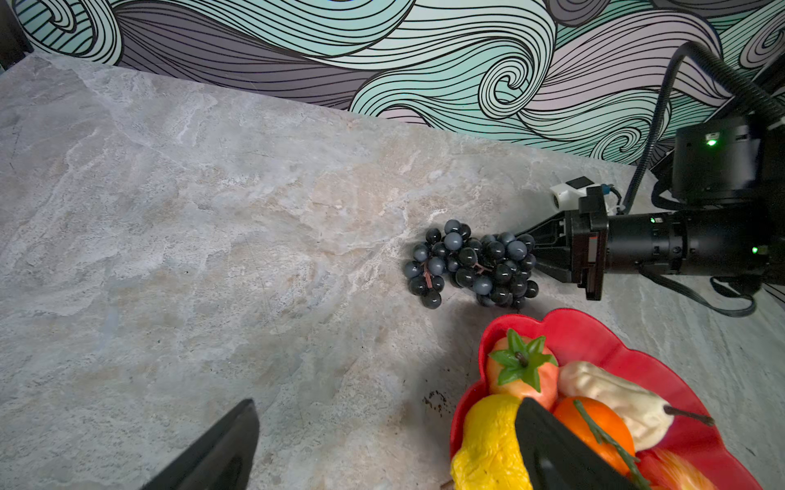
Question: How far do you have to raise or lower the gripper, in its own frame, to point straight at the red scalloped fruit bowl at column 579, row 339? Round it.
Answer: Move the gripper 10 cm down.

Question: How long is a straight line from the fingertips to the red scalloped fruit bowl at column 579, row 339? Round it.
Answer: About 25 cm straight-line.

